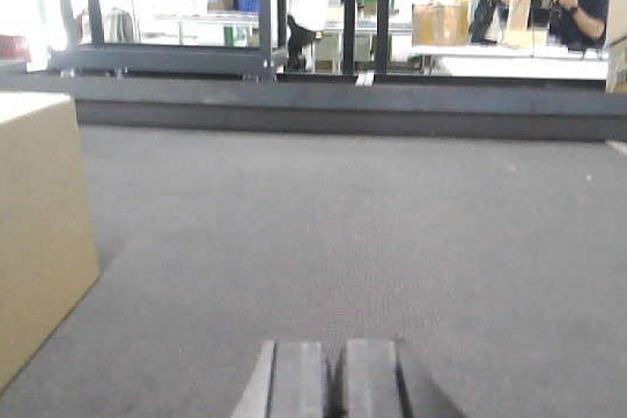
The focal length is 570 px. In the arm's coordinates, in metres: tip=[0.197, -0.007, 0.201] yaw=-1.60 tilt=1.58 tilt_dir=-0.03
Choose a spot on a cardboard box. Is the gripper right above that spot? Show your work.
Cardboard box: pixel (28, 264)
Where the gripper would land: (327, 365)
Gap right in the picture ≈ -0.200 m
Gap up in the picture ≈ 0.250 m
Picture right, in the arm's axes = (cos(yaw), sin(yaw)) = (cos(-1.60), sin(-1.60)) = (-0.029, -1.000)
Picture up, in the arm's axes = (-sin(yaw), cos(yaw)) = (1.000, -0.029)
Move = gap right × picture right + gap up × picture up = -0.200 × (-0.029, -1.000) + 0.250 × (1.000, -0.029) = (0.256, 0.193) m
Goal = tip + move = (0.197, -0.007) + (0.256, 0.193) = (0.453, 0.186) m
Distance to move = √(0.256² + 0.193²) = 0.321 m
Lined up (within 0.02 m)? 0.321 ≥ 0.02, so no
